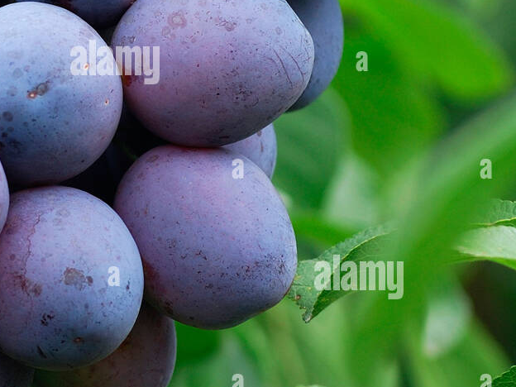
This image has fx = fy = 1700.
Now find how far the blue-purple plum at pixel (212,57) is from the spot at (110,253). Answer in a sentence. The distance is about 4.3 cm.
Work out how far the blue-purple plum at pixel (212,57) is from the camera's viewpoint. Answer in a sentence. I'd say 33.2 cm.
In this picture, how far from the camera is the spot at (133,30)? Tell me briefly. 34.4 cm from the camera.
